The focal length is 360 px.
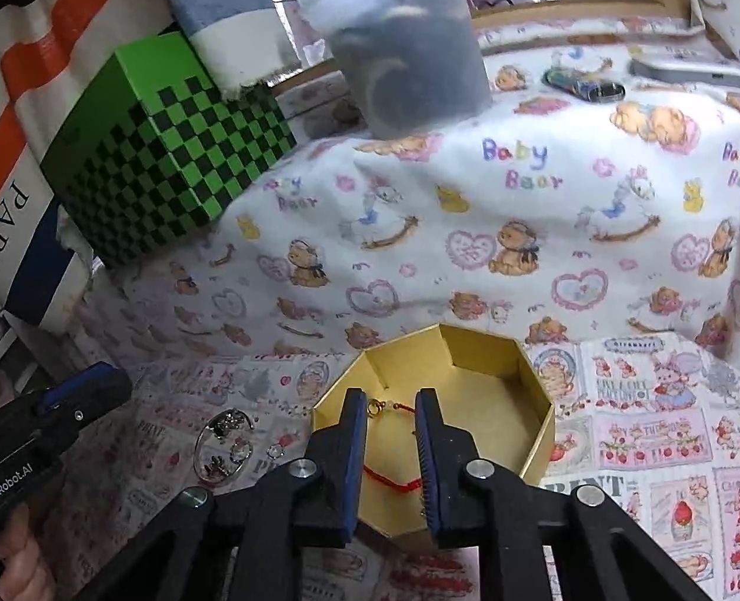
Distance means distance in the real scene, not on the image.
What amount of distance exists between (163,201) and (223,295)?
0.103 metres

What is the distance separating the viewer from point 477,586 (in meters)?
0.120

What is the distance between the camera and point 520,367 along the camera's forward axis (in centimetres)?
18.5

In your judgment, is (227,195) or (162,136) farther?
(227,195)

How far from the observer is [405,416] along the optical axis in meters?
0.214

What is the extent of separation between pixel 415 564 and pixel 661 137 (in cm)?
23.3

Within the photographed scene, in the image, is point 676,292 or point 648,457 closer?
point 648,457

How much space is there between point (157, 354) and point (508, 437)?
0.417 m

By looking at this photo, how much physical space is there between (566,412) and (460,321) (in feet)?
0.296

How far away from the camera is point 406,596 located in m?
0.127

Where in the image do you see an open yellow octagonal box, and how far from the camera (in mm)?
[486, 380], 211 mm

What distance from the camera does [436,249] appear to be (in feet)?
0.659

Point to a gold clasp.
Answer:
(376, 408)

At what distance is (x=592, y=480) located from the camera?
0.433ft

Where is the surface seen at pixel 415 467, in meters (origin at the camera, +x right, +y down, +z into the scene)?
(0.024, 0.091, 0.182)

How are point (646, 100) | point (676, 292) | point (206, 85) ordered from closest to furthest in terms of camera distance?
point (646, 100)
point (676, 292)
point (206, 85)

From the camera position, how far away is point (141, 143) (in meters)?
0.172

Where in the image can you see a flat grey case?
(697, 74)

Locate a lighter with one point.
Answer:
[586,86]

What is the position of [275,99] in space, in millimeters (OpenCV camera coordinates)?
(-83, -172, 269)

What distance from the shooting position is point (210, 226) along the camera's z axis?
23.5 cm

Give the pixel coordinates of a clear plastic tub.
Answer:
(409, 39)
